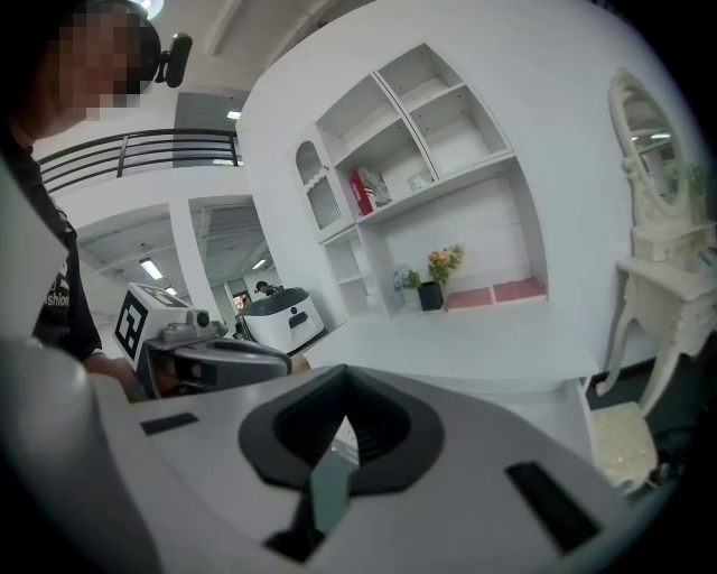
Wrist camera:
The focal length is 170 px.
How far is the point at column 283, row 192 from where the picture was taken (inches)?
approx. 54.6 inches
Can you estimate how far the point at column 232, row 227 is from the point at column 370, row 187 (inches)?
approx. 112.8 inches
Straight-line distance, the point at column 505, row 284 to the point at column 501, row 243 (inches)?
approx. 7.5 inches
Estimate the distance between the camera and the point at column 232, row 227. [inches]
approx. 99.2 inches
